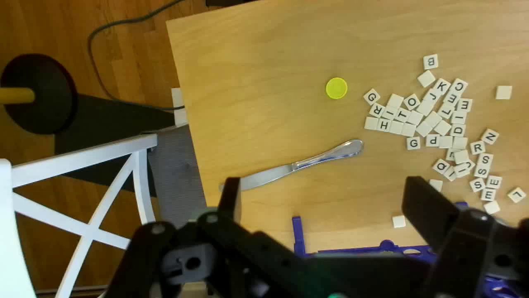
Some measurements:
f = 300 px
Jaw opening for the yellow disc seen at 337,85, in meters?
About 0.032 m
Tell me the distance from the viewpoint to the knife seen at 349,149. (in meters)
About 0.480 m
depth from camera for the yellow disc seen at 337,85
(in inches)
About 18.2 in
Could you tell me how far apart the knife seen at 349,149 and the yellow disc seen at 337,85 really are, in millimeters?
About 102 mm
